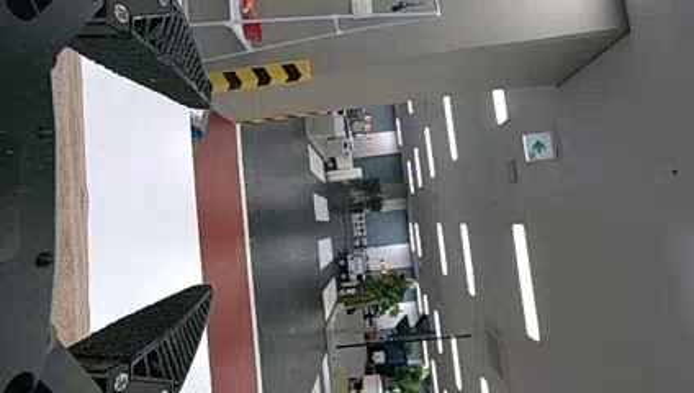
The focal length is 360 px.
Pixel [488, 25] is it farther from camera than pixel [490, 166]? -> no
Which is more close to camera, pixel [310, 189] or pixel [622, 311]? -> pixel [622, 311]
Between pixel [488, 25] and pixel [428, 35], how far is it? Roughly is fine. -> 0.4 metres
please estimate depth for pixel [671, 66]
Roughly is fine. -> 1.8 metres
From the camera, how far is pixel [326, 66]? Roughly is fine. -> 2.2 metres
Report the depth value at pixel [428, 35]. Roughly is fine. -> 2.1 metres
